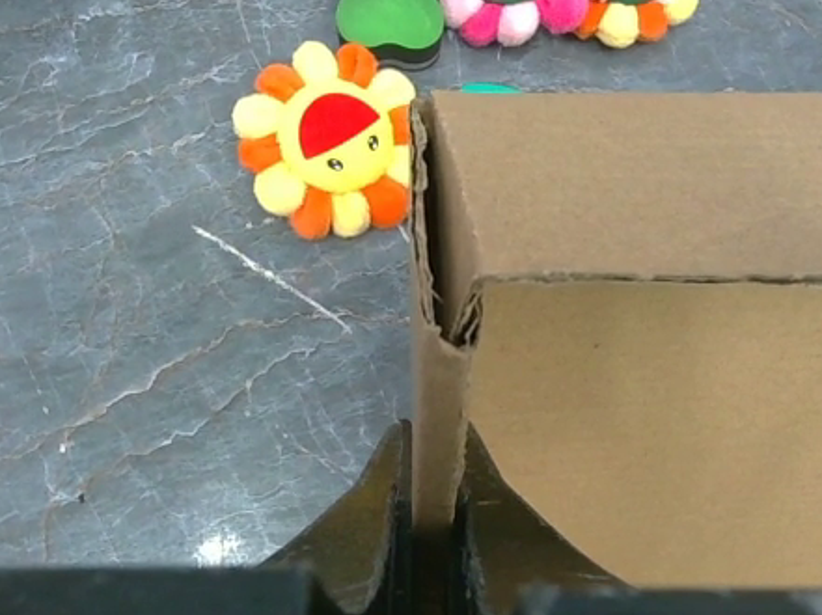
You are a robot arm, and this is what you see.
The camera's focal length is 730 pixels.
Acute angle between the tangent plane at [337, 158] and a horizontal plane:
17°
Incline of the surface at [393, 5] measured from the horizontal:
3°
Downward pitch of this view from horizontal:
74°
